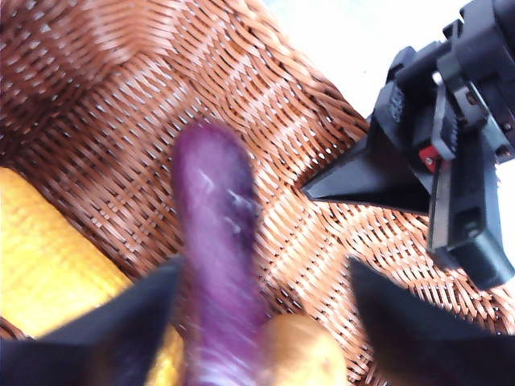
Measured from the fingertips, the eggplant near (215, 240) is 0.020m away.
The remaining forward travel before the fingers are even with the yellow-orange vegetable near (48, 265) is 0.033m.
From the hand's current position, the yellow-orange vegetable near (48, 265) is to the left.
